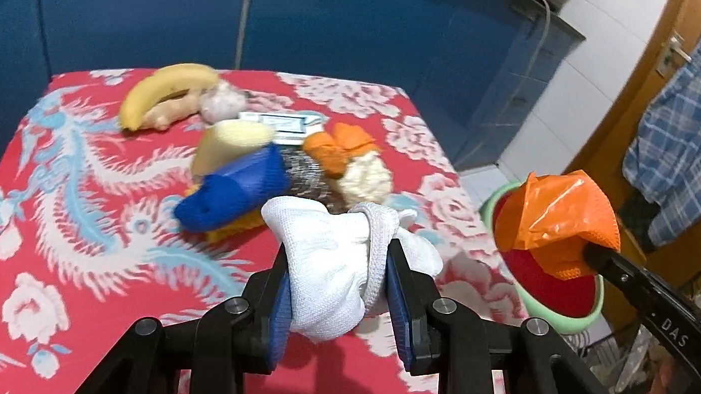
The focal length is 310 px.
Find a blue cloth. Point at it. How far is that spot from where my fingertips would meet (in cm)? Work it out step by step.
Where the fingertips would meet: pixel (343, 247), depth ~ 13.1 cm
Blue cloth: pixel (243, 184), depth ~ 19.5 cm
Ahead = object depth - fingertip depth = 19.5 - 13.1 = 6.4 cm
Right of the fingertips ~ -6.5 cm
Down from the fingertips ~ -2.3 cm
Straight-line distance = sqrt(ahead**2 + right**2 + down**2) = sqrt(6.4**2 + (-6.5)**2 + (-2.3)**2) = 9.4 cm
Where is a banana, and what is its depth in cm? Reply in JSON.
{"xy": [170, 80], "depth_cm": 31.6}
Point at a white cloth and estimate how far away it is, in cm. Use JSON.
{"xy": [335, 254], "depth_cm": 10.2}
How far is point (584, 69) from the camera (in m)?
0.954
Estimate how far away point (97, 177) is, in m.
0.227
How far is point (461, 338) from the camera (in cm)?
6.2
